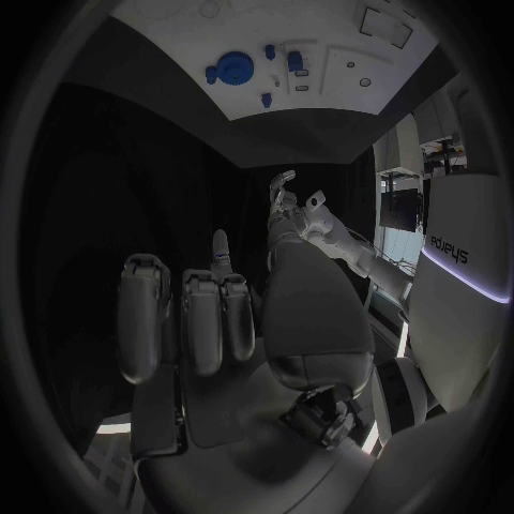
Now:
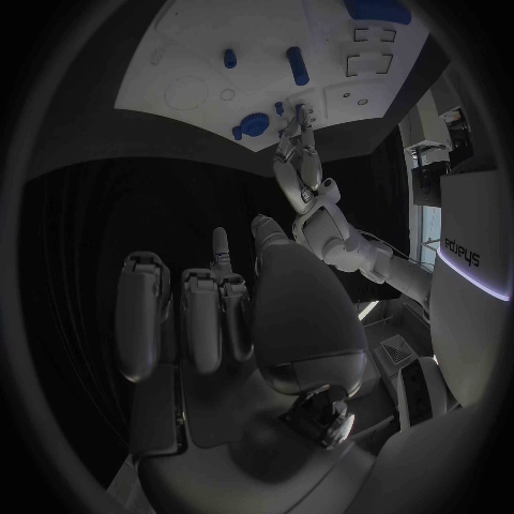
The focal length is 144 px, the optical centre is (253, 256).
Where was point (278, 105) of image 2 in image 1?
[270, 49]
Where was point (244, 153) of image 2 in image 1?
[216, 118]
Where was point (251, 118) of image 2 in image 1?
[232, 57]
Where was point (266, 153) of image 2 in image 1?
[242, 126]
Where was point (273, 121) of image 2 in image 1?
[258, 74]
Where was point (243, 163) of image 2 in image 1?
[213, 135]
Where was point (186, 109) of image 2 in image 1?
[155, 18]
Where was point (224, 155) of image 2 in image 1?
[191, 115]
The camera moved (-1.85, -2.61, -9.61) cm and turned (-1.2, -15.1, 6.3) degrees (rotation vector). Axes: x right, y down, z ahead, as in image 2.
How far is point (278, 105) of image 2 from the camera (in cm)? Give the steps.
In image 1: (270, 49)
Lens distortion: too large to triangulate
Estimated depth ≈ 20.8 cm
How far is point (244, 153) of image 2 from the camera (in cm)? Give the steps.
In image 1: (216, 118)
Lens distortion: too large to triangulate
Estimated depth ≈ 42.4 cm
